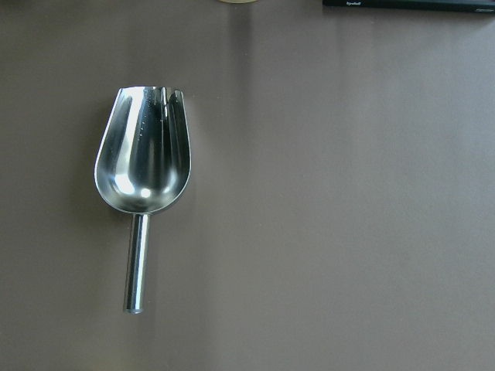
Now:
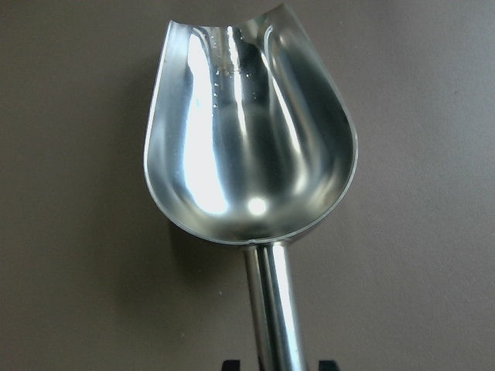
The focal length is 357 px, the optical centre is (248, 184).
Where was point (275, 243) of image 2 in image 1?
[144, 214]
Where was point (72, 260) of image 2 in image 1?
[59, 200]
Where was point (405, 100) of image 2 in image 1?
[239, 148]
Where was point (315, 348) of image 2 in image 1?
[166, 259]
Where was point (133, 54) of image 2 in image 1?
[102, 93]
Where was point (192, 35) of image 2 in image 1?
[132, 95]
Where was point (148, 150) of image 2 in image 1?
[99, 159]
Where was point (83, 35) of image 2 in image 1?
[75, 76]
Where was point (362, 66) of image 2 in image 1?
[222, 125]
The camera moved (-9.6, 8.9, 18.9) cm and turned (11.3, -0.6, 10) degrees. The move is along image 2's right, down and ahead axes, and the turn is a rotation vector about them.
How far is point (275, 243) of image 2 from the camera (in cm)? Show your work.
In image 1: (144, 214)
Lens distortion: small
Without the rotation = (144, 214) rotated by (-11.3, 0.6, -10) degrees = (157, 305)
Disparity in x = 157 - 275 = -118 px
Pixels from centre = 157 - 248 = -91 px
Depth = (focal length · move right - pixels from centre · move ahead) / disparity = (357 · (-9.6) - (-91) · 18.9) / (-118) = (-3427.2 - (-1719.9)) / (-118) = -1707.3 / (-118) = 14.5 cm
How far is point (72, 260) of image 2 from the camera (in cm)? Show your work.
In image 1: (59, 200)
Lens distortion: small
Without the rotation = (59, 200) rotated by (-11.3, 0.6, -10) degrees = (69, 305)
Disparity in y = 305 - 260 = 45 px
Pixels from centre = 305 - 184 = 121 px
Depth = (focal length · move down - pixels from centre · move ahead) / disparity = (357 · 8.9 - 121 · 18.9) / 45 = (3177.3 - 2286.9) / 45 = 890.4 / 45 = 19.8 cm
